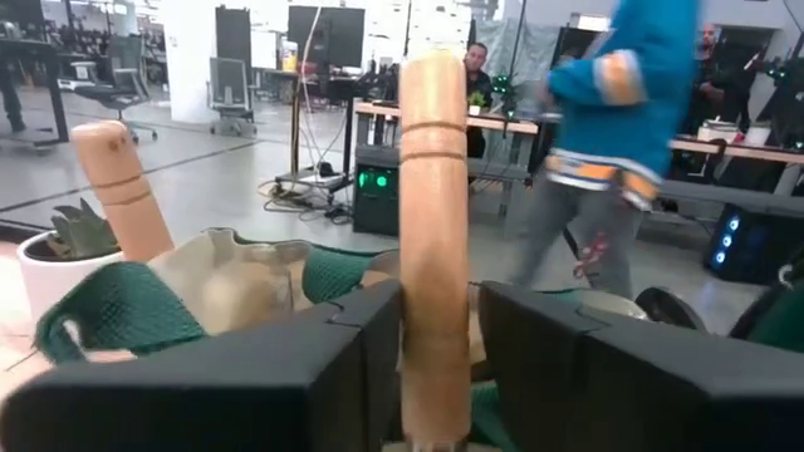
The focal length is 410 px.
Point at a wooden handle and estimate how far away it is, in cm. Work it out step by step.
Location: (434, 188)
Edge pixels: (401, 248), (466, 248)
Size in pixels = 466 - 401 = 65 px
Actual size ≈ 1.6 cm
Distance = focal length × actual size / size in pixels = 410 × 1.6 / 65 = 10.1 cm
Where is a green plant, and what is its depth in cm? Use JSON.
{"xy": [82, 239], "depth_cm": 31.5}
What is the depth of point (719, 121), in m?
2.774
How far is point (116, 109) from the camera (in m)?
4.768
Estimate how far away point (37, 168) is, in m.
3.557
